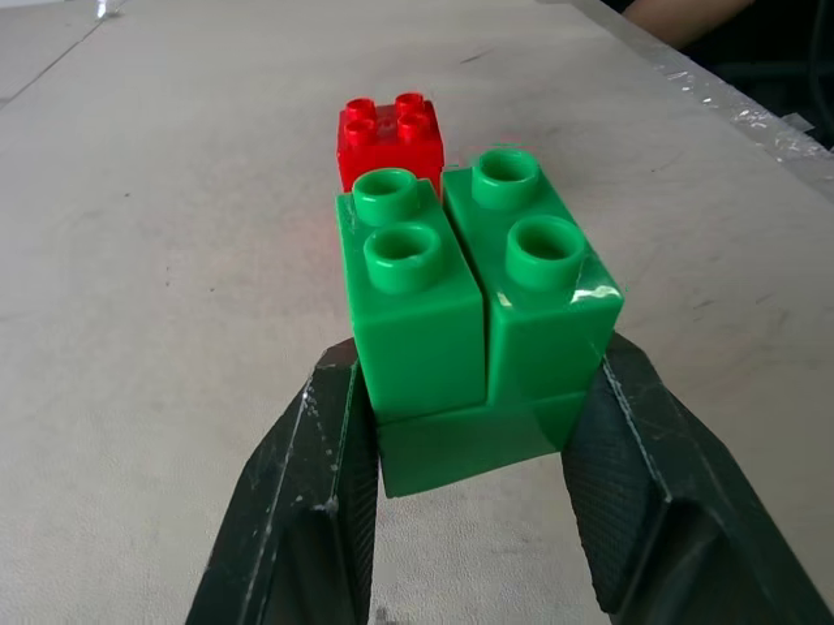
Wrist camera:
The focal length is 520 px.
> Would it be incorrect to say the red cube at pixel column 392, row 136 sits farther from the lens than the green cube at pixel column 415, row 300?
no
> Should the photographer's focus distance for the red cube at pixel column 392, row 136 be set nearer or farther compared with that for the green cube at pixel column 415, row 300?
farther
